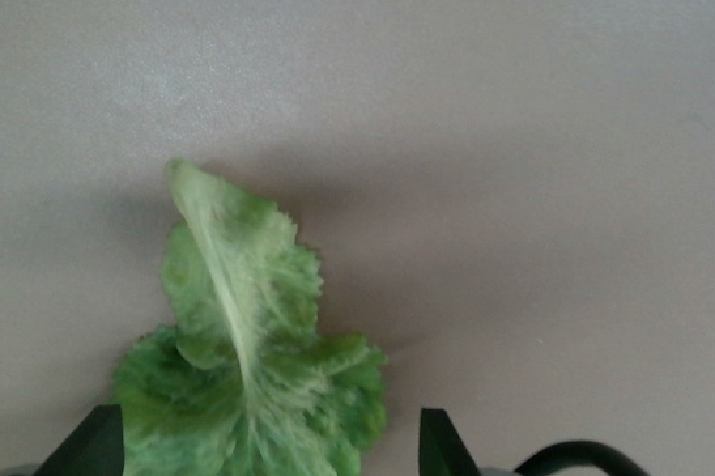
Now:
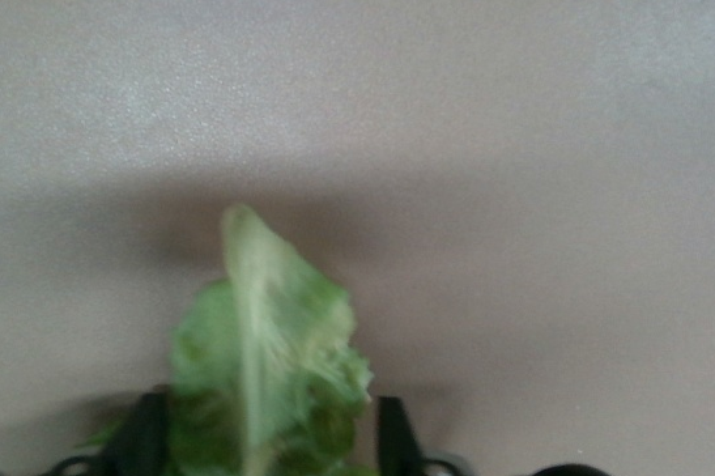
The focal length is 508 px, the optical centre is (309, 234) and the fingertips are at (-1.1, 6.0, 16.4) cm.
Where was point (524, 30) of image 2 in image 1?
[467, 3]
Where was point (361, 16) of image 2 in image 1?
[333, 5]
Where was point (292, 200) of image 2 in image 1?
[291, 156]
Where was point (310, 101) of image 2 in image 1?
[299, 76]
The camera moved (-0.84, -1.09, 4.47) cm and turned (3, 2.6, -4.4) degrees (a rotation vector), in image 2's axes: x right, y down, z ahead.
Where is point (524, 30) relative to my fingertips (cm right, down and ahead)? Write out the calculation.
In image 1: (467, 3)
Lens distortion: small
With the camera's turn undone = (467, 3) rotated by (-3, -2.6, 4.4) degrees = (455, 49)
Shift in x = 455 - 524 = -69 px
Pixels from centre = 455 - 309 = 146 px
Depth = (focal length × move right - pixels from centre × move ahead) / shift = (508 × (-0.84) - 146 × 4.47) / (-69) = (-426.72 - 652.62) / (-69) = -1079.34 / (-69) = 15.6 cm
Right of the camera = (x - centre x) × depth / focal length = (524 - 309) × 15.6 / 508 = 6.6 cm
Down from the camera = (y - centre y) × depth / focal length = (30 - 234) × 15.6 / 508 = -6.3 cm
Offset = (right, down, depth) - fingertips = (6.6, -6.3, 15.6) - (-1.1, 6.0, 16.4) = (7.7, -12.3, -0.8) cm
Between the fingers? no
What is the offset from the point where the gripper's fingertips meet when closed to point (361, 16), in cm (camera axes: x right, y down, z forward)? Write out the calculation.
In image 1: (333, 5)
Lens distortion: small
With the camera's turn undone = (333, 5) rotated by (-3, -2.6, 4.4) degrees = (326, 38)
Shift in x = 326 - 361 = -35 px
Pixels from centre = 326 - 309 = 17 px
Depth = (focal length × move right - pixels from centre × move ahead) / shift = (508 × (-0.84) - 17 × 4.47) / (-35) = (-426.72 - 75.99) / (-35) = -502.71 / (-35) = 14.4 cm
Right of the camera = (x - centre x) × depth / focal length = (361 - 309) × 14.4 / 508 = 1.5 cm
Down from the camera = (y - centre y) × depth / focal length = (16 - 234) × 14.4 / 508 = -6.2 cm
Offset = (right, down, depth) - fingertips = (1.5, -6.2, 14.4) - (-1.1, 6.0, 16.4) = (2.6, -12.2, -2.0) cm
Between the fingers? no
